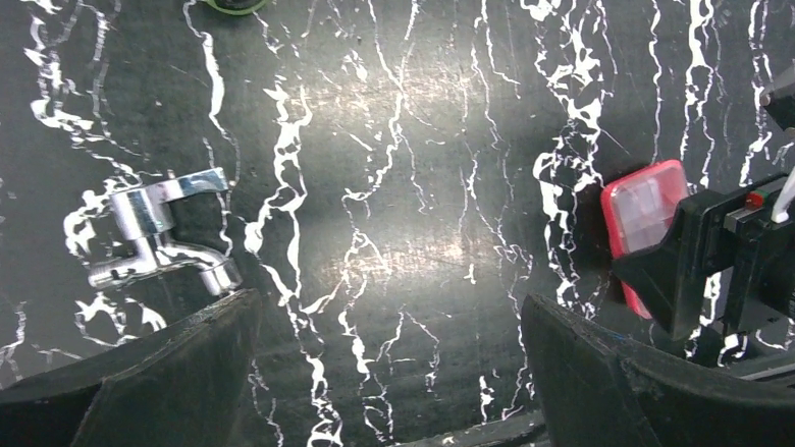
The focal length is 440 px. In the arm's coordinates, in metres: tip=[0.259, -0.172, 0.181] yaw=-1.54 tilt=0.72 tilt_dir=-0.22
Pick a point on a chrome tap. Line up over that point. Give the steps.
Chrome tap: at (141, 204)
Where the gripper would land: (341, 230)
Offset right in the image ≈ -0.120 m
Offset up in the image ≈ 0.023 m
Image right, in the arm's axes = (cos(yaw), sin(yaw)) = (cos(-1.54), sin(-1.54)) = (0.031, -1.000)
Image up, in the arm's axes = (-sin(yaw), cos(yaw)) = (1.000, 0.031)
Move = offset right * image right + offset up * image up = -0.120 * (0.031, -1.000) + 0.023 * (1.000, 0.031) = (0.019, 0.121) m
New position = tip + move = (0.259, -0.172) + (0.019, 0.121) = (0.278, -0.051) m
Length of the move = sqrt(0.019^2 + 0.121^2) = 0.122 m
Already lined up (within 0.02 m)? 0.122 >= 0.02, so no
